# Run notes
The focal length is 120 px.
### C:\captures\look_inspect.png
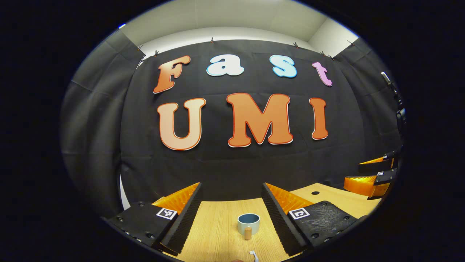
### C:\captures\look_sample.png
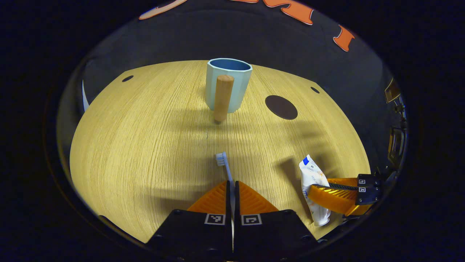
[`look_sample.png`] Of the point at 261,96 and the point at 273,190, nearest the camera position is the point at 273,190.
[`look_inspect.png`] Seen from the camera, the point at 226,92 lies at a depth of 56.4 cm.
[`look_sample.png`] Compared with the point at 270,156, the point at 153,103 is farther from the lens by 2.8 cm.
